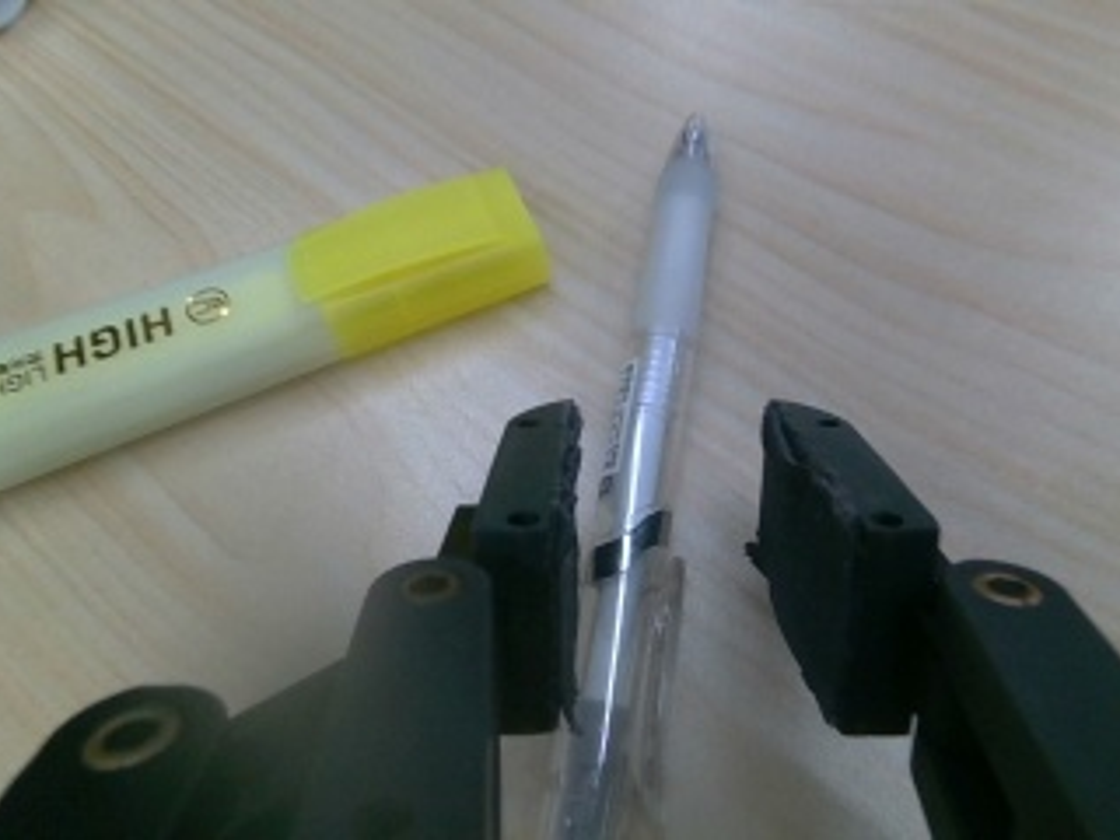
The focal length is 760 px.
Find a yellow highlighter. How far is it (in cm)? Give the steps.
Pixel: (194, 358)
Edges: (171, 285), (213, 407)
Size in pixels = √((213 - 171)² + (407 - 285)²) = 129 px
Real size ≈ 2.2 cm
Depth = focal length · real size / size in pixels = 760 · 2.2 / 129 = 13.0 cm
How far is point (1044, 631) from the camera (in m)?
0.064
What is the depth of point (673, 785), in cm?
10.5
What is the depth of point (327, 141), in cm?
16.3
